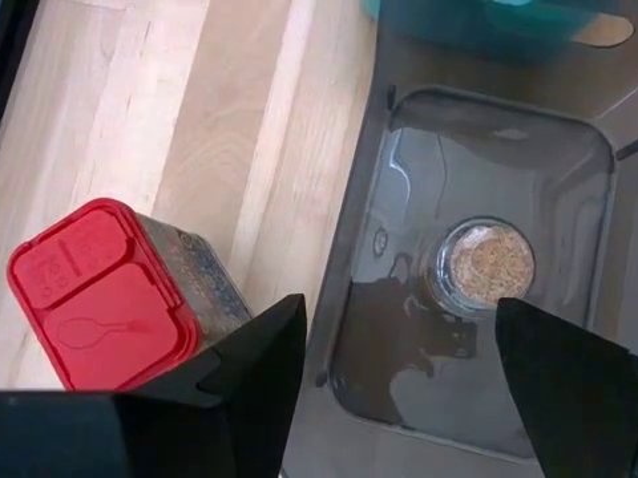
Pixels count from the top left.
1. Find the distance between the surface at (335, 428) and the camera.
Around 8.4 in.
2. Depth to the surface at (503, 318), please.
Approximately 3.8 in.
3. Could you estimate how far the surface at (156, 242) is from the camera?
I'd say 6.3 in.
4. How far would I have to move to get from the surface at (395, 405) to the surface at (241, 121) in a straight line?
The distance is about 6.7 in.
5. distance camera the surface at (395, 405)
It's about 8.3 in away.
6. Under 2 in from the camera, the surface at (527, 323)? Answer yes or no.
No.
